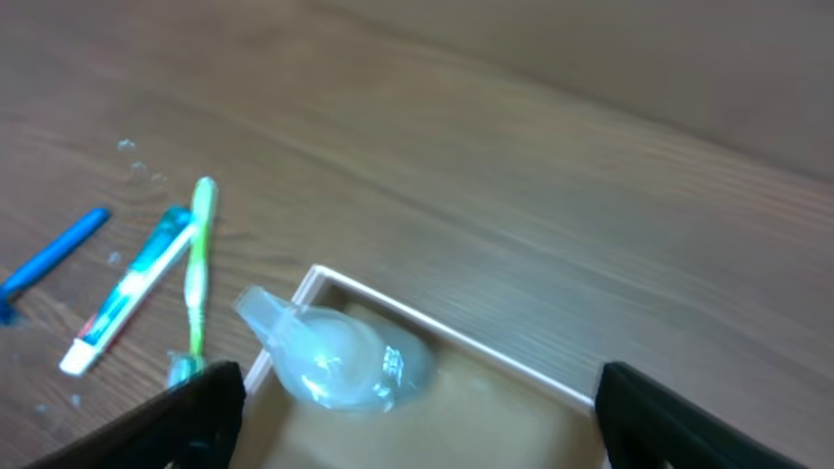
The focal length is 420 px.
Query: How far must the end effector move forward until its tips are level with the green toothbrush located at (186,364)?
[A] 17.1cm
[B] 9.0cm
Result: [A] 17.1cm
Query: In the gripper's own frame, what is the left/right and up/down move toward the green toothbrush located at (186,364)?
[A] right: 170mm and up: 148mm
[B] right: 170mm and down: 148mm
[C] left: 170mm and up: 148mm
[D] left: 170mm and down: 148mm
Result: [D] left: 170mm and down: 148mm
